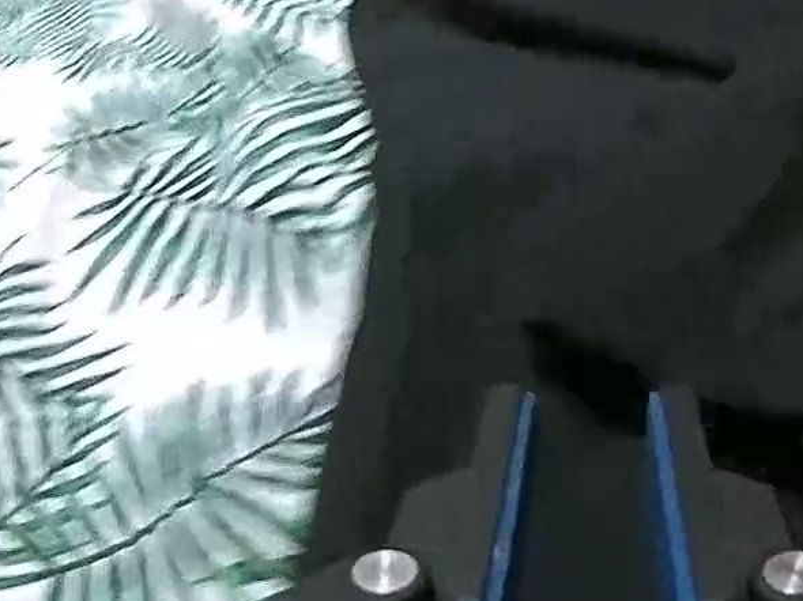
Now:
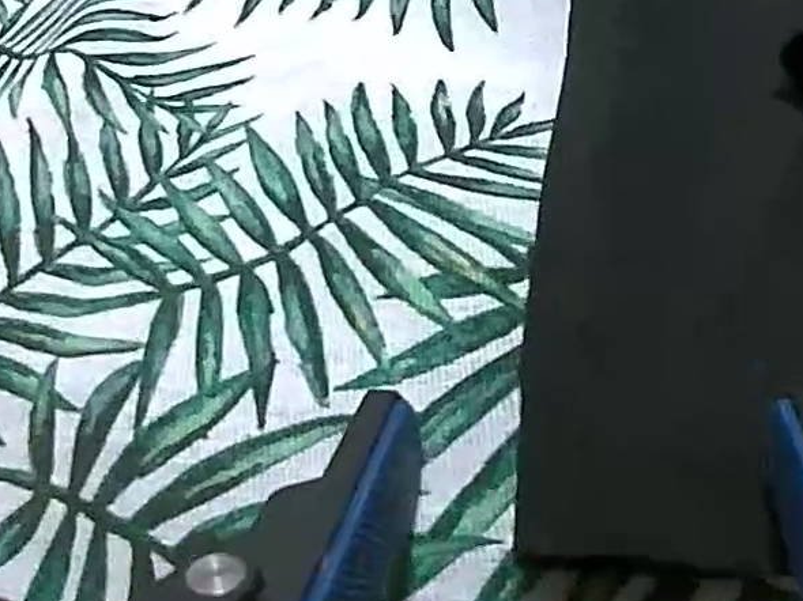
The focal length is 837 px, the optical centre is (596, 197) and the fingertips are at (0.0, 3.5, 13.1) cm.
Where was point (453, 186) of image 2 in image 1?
[260, 481]
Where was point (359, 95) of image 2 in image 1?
[195, 394]
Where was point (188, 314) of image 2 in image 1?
[72, 590]
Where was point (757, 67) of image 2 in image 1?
[519, 344]
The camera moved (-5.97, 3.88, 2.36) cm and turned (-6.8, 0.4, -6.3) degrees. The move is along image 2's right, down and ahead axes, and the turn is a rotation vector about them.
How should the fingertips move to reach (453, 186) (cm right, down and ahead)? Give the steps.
Match in image 1: (260, 481)
Lens distortion: too large to triangulate
Depth by eye ≈ 16.3 cm
Right of the camera = (x - centre x) × depth / focal length = (453 - 596) × 16.3 / 837 = -2.8 cm
Down from the camera = (y - centre y) × depth / focal length = (186 - 197) × 16.3 / 837 = -0.2 cm
Offset = (right, down, depth) - fingertips = (-2.8, -0.2, 16.3) - (0.0, 3.5, 13.1) = (-2.8, -3.7, 3.2) cm
Would the fingertips close on that exact spot? no
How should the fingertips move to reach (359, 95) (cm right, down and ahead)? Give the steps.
Match in image 1: (195, 394)
Lens distortion: too large to triangulate
Depth by eye ≈ 18.3 cm
Right of the camera ≈ -5.4 cm
Down from the camera ≈ -2.3 cm
Offset = (right, down, depth) - fingertips = (-5.4, -2.3, 18.3) - (0.0, 3.5, 13.1) = (-5.4, -5.8, 5.2) cm
Would the fingertips close on that exact spot? no
